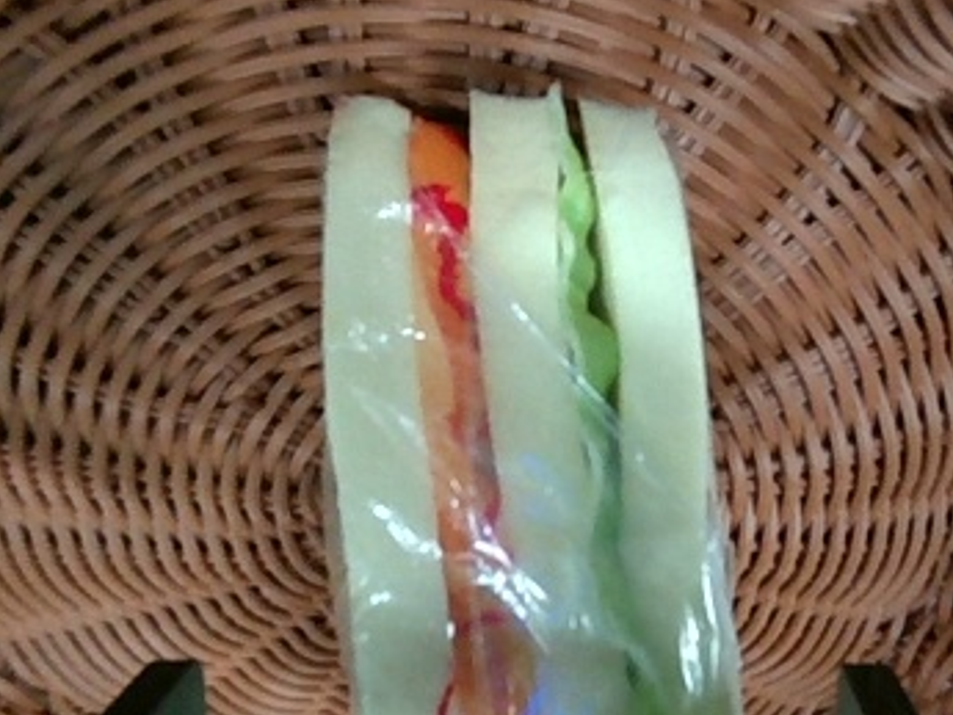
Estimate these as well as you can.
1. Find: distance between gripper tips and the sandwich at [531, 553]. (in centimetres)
3.6 centimetres
